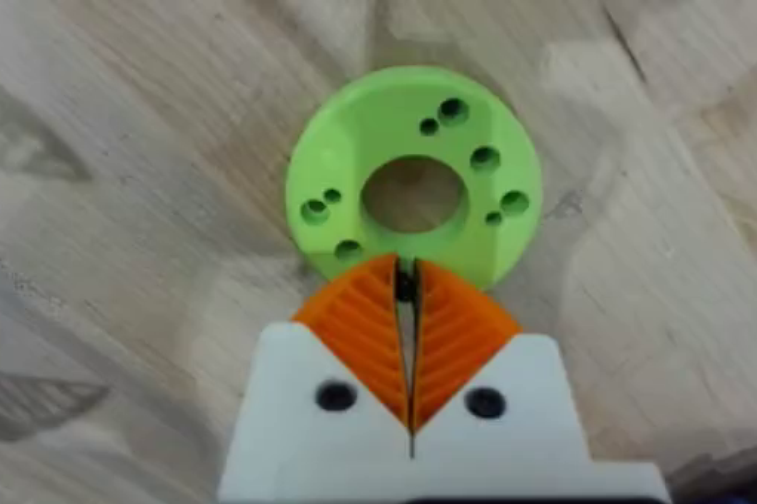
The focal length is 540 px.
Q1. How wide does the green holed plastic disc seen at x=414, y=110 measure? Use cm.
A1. 8.4

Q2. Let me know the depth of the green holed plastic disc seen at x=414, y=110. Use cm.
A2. 17.0

